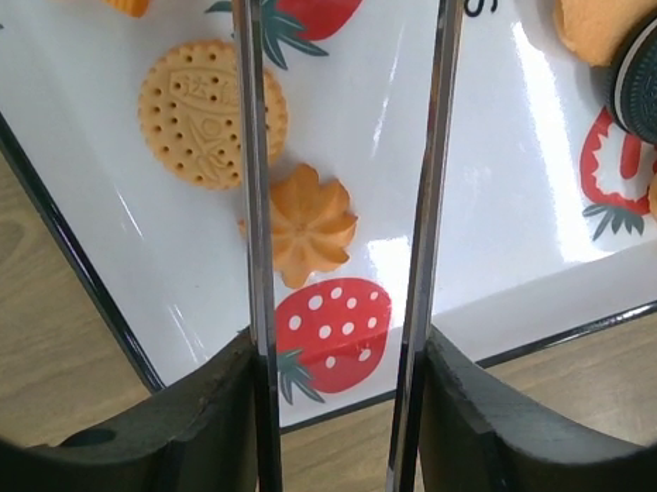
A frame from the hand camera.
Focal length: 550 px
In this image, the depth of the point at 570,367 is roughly 23.4 centimeters.
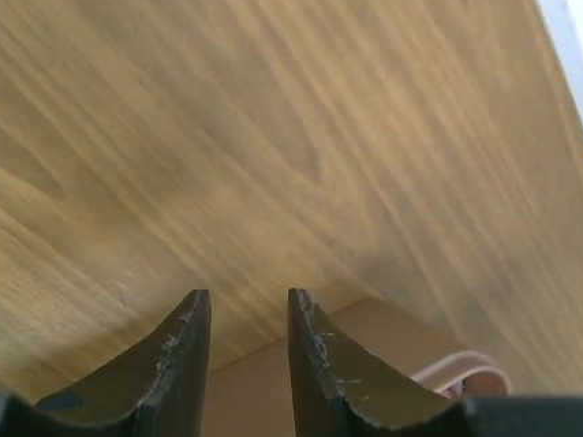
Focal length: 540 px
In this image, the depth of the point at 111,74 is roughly 15.8 centimeters.
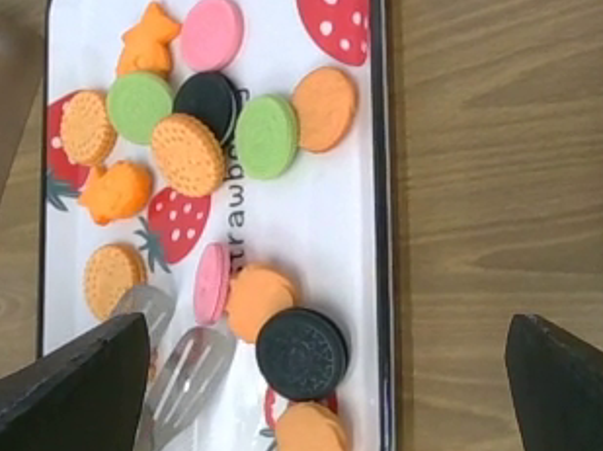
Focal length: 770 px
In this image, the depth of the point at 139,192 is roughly 45.9 centimeters.
